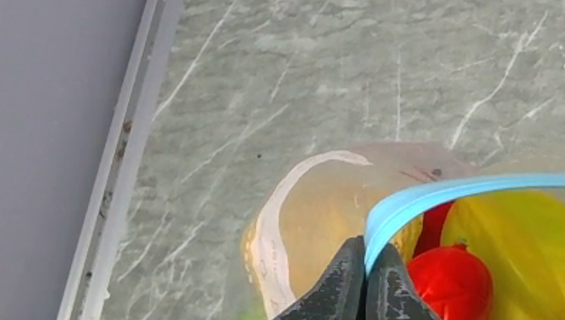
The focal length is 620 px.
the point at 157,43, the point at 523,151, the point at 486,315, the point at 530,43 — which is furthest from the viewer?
the point at 157,43

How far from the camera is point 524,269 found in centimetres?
23.8

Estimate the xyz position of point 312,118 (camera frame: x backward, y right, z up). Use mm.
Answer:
(-446, 23, 29)

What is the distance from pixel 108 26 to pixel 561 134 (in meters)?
0.378

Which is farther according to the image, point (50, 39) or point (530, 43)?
point (50, 39)

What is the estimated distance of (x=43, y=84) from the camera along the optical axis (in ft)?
1.589

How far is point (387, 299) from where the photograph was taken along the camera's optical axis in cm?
10.1

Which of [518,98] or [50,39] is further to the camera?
[50,39]

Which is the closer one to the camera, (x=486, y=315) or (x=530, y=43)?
(x=486, y=315)

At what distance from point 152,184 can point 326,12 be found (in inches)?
7.23

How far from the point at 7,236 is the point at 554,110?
377mm

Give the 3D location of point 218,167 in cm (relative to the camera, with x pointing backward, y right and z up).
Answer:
(-45.5, -4.3, -0.5)

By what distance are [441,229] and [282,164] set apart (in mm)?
181

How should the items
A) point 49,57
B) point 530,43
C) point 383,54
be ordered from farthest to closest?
point 49,57
point 383,54
point 530,43

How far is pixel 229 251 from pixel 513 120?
8.25 inches

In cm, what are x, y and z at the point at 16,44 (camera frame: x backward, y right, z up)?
(-46.3, -17.7, 7.8)

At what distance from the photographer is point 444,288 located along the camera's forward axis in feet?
0.749

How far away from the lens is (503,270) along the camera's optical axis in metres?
0.244

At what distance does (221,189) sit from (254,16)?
0.149 m

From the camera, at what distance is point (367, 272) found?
119 millimetres

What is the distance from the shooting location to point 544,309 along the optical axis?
0.760 feet

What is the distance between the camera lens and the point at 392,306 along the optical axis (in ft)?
0.317

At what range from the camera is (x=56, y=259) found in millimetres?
484
